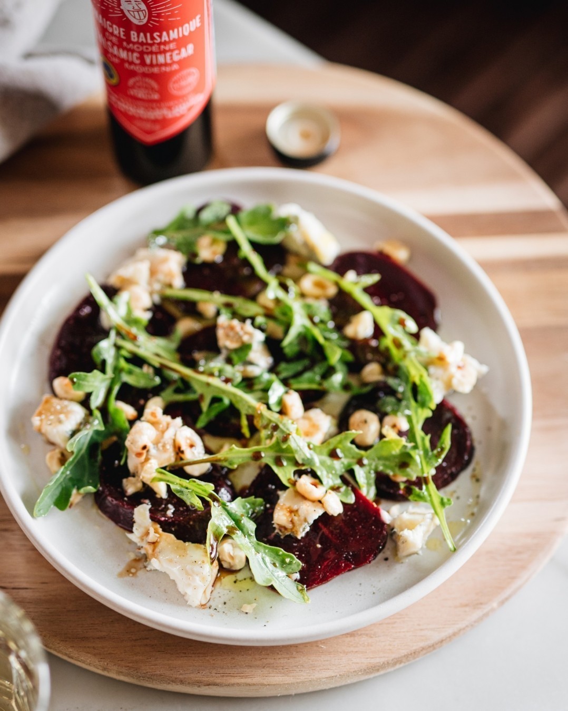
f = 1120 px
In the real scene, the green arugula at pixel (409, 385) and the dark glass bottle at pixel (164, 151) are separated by 16.4 centimeters, point to point.
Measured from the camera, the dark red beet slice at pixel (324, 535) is 44.7 centimeters away.
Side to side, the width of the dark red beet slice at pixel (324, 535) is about 5.7 centimeters.
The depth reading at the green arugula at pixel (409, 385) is 47.8 centimeters.
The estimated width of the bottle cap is 3.3 centimeters.
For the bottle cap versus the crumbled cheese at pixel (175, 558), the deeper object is the bottle cap.
